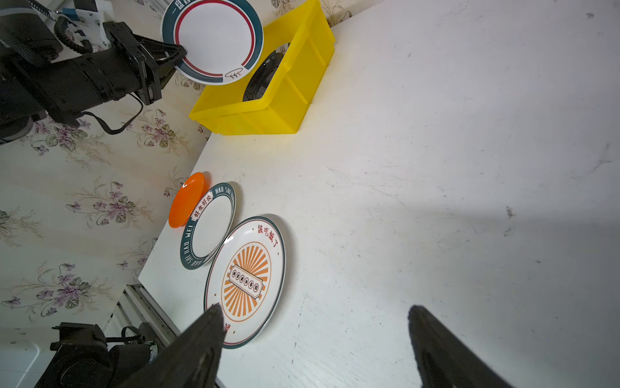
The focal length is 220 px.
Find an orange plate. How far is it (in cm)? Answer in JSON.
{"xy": [192, 191], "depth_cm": 58.6}
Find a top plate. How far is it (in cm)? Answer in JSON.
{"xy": [216, 28], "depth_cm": 41.2}
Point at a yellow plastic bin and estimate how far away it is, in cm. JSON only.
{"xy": [272, 115], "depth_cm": 39.7}
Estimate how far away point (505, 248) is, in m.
0.189
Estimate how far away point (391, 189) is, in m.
0.273
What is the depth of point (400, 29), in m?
0.390
